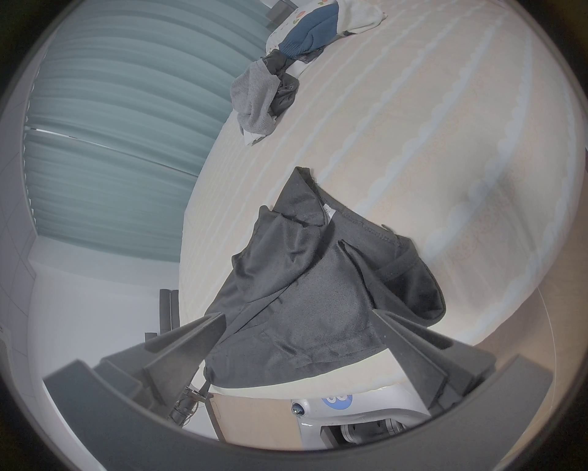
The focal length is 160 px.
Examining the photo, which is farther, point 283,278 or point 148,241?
point 148,241

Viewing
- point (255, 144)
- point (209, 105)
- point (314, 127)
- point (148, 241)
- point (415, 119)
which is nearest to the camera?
point (415, 119)

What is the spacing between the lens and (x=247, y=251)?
0.279m

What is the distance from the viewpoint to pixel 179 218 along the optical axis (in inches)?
66.48

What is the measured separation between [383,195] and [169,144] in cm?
173.8

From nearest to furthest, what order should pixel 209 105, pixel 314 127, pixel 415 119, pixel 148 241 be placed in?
pixel 415 119 < pixel 314 127 < pixel 209 105 < pixel 148 241

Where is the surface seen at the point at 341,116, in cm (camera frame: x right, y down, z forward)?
(7.1, -17.8, 19.6)

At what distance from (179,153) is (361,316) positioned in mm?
1775

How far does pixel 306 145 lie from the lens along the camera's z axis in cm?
23.9

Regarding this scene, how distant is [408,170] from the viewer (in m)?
0.126

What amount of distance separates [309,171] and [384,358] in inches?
9.44

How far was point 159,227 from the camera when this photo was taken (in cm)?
164.7

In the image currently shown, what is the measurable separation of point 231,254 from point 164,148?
1.540 m

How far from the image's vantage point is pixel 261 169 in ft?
1.083

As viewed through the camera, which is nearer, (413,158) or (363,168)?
(413,158)

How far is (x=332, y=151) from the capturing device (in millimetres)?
199

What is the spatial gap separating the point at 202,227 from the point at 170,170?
1.206m

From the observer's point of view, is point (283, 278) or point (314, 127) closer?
point (283, 278)

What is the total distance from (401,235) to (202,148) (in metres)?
1.691

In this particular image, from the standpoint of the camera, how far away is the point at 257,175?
33.7 cm

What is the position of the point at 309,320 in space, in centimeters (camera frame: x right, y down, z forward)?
(1.7, 9.2, 16.1)

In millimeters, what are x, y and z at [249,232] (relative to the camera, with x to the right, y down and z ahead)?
(-87, -7, 306)

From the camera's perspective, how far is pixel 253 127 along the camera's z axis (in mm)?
318
